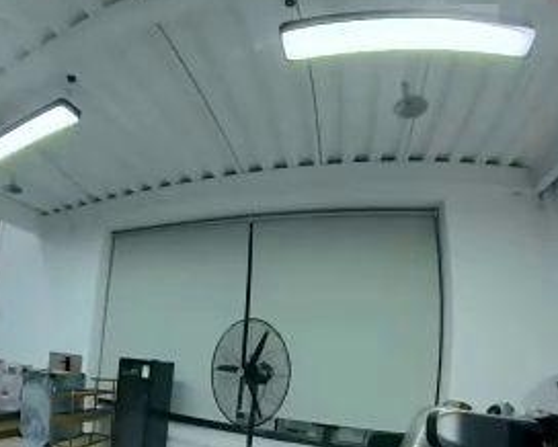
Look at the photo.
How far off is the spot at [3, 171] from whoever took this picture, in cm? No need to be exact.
It's about 257cm away.
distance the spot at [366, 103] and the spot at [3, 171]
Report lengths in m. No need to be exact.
Close to 3.42m.
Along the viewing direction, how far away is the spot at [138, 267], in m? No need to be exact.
Looks like 3.37m.
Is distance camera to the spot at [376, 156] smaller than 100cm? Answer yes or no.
No
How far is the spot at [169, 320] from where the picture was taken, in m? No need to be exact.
Roughly 3.05m.
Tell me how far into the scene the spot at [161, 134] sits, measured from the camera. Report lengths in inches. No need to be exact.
Its depth is about 102in.
